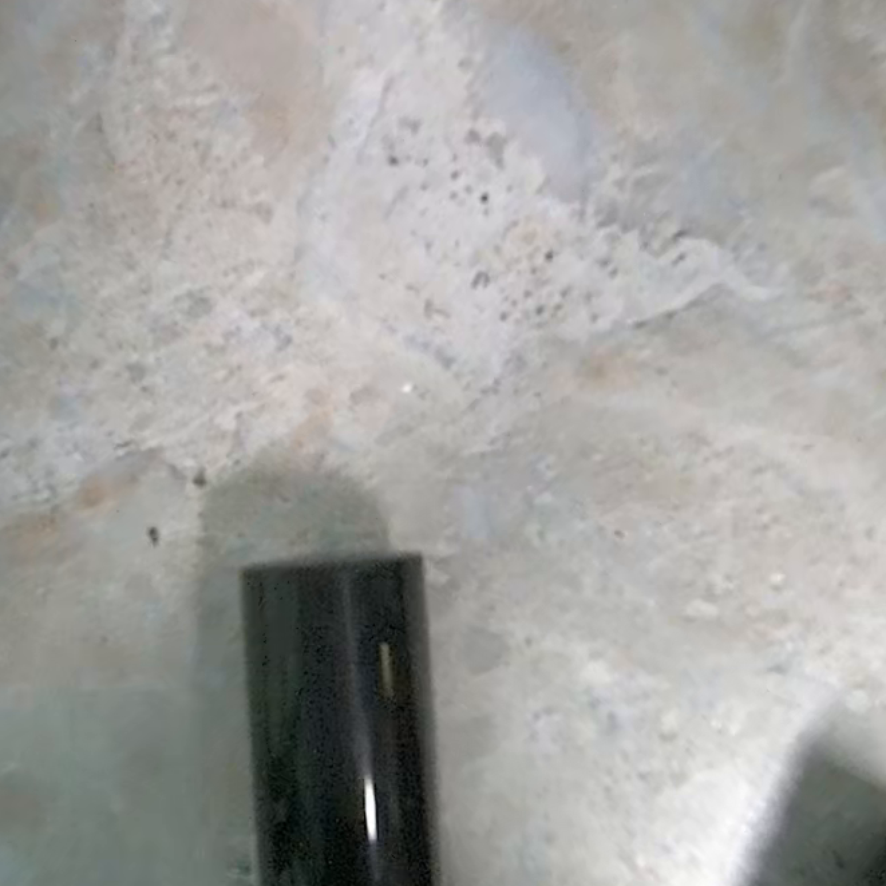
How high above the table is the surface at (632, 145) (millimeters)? about 0 mm
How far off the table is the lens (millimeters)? about 108 mm
